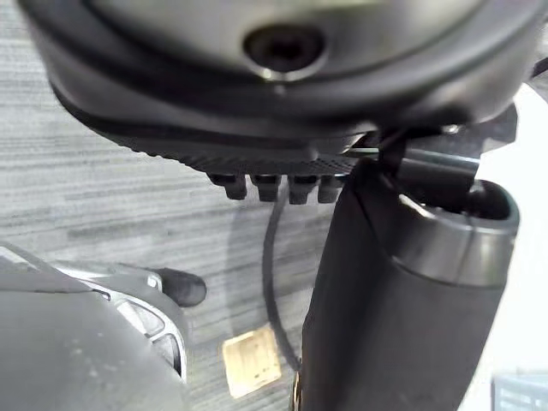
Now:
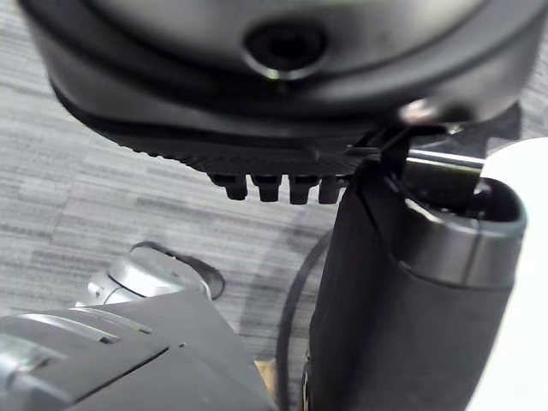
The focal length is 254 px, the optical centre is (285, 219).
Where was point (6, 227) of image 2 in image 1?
out of view
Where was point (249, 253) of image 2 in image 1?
[226, 238]
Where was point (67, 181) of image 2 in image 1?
[11, 237]
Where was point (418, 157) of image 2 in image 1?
moved
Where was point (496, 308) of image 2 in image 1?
on the gripper
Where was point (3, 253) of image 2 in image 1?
out of view
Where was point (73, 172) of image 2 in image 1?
[13, 226]
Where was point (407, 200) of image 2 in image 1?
on the gripper
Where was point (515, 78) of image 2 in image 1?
on the gripper
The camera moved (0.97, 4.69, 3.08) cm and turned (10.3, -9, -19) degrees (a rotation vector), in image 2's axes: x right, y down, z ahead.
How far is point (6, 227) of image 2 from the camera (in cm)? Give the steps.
Same point in image 1: out of view, so can't triangulate
Estimated depth ≈ 49.3 cm
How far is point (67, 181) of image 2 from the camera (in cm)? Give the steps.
Same point in image 1: (11, 237)
Lens distortion: small
Corrected for the turn = (11, 237) rotated by (-10.3, 9, 19) degrees = (86, 204)
Parallax in y = 204 - 181 = 23 px
Pixels from centre = 204 - 219 = -15 px
Depth = (focal length × move down - pixels from centre × move ahead) / parallax = (254 × 4.69 - (-15) × 3.08) / 23 = (1191.26 - (-46.2)) / 23 = 1237.46 / 23 = 53.8 cm
